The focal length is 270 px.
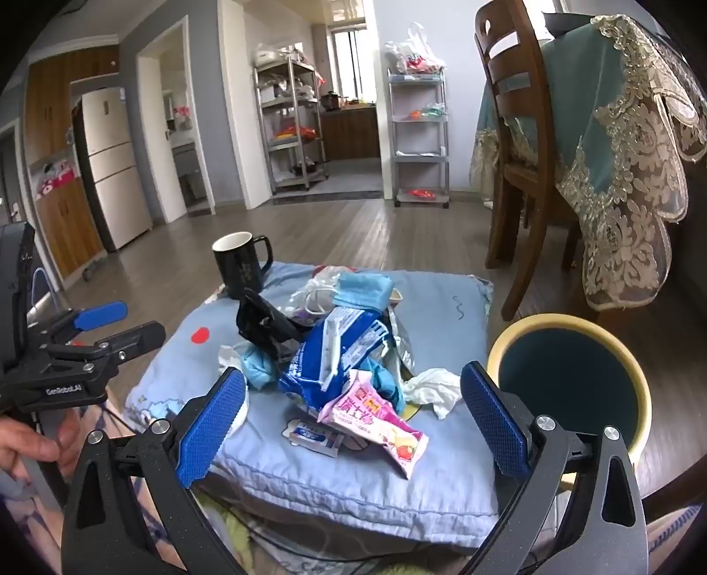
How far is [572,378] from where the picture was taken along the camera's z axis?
0.32 meters

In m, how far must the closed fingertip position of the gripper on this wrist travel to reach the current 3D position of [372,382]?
0.13

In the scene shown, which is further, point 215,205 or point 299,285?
point 215,205

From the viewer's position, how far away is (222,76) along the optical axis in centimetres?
142.4

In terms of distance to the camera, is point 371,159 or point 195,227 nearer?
point 195,227

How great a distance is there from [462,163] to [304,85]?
1.84 meters

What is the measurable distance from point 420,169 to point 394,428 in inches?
66.02

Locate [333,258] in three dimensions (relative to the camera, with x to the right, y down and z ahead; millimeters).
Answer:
(-87, -142, 1139)

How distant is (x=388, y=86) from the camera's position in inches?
49.06

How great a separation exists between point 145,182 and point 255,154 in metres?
1.36

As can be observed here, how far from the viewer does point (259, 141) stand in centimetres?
202.6

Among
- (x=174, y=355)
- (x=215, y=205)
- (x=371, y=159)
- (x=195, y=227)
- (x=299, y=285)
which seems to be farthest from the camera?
(x=371, y=159)

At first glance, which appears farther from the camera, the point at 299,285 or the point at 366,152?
the point at 366,152

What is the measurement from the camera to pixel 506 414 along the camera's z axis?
73 mm

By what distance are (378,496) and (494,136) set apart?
101.7 centimetres

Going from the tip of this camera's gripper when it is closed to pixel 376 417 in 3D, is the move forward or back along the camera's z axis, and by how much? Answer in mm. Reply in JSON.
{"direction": "forward", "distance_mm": 114}

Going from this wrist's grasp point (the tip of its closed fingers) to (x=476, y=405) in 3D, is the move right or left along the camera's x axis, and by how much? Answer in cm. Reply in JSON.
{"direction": "right", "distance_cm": 4.7}

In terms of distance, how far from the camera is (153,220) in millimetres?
2345

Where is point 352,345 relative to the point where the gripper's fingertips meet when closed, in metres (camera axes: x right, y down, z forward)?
(-0.003, 0.022, 0.167)

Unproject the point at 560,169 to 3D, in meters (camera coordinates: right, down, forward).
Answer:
(0.443, -0.265, 0.415)

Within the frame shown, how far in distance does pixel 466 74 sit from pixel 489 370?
1721 millimetres

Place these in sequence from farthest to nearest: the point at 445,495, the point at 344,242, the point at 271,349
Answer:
1. the point at 344,242
2. the point at 271,349
3. the point at 445,495

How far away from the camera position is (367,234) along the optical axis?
4.299 feet

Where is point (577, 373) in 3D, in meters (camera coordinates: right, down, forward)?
(0.358, 0.131, 0.313)

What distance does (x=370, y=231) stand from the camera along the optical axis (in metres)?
1.33

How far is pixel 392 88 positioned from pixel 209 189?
5.684ft

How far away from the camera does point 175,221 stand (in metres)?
2.35
